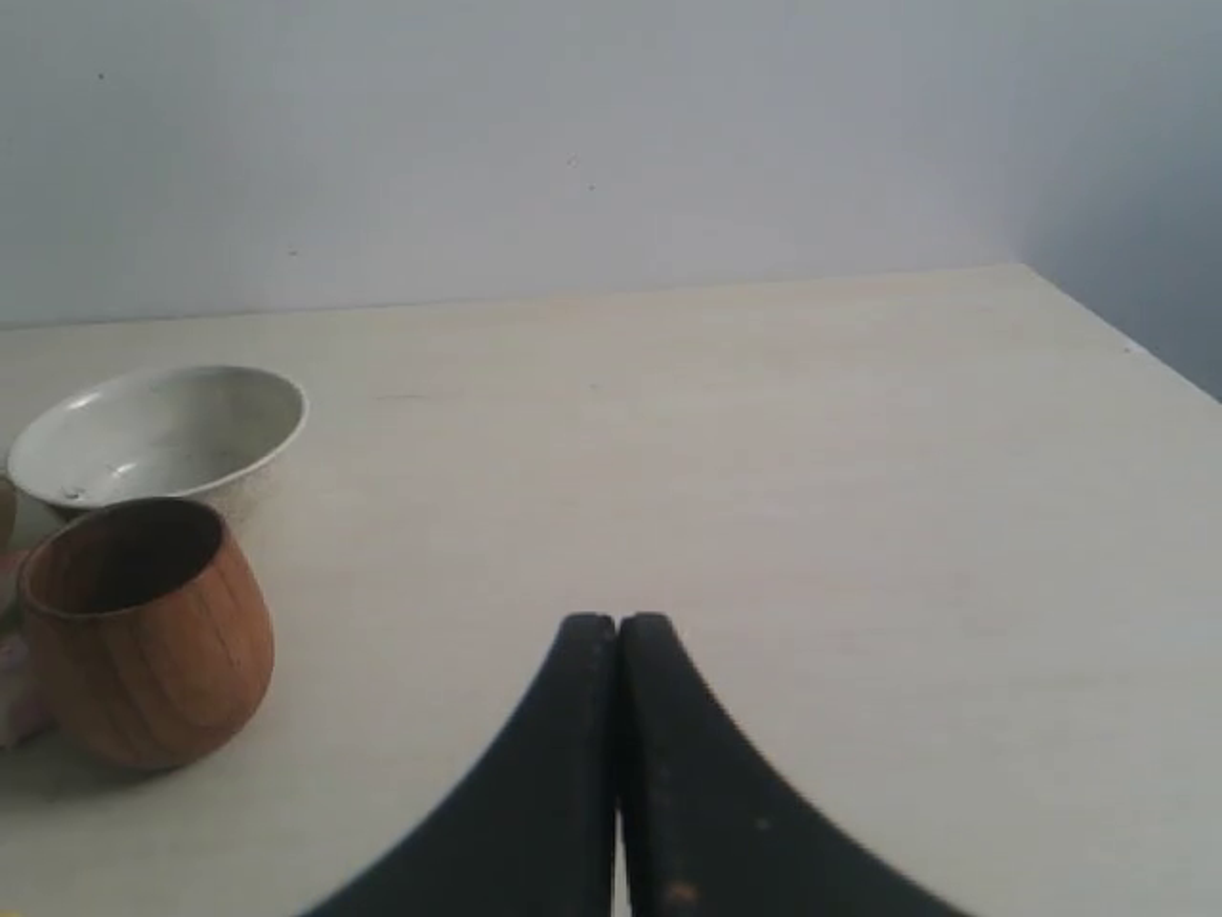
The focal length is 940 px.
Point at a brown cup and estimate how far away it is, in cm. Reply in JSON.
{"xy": [104, 644], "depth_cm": 29.0}
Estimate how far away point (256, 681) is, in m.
0.339
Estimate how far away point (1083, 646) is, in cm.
38.1
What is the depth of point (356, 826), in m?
0.314
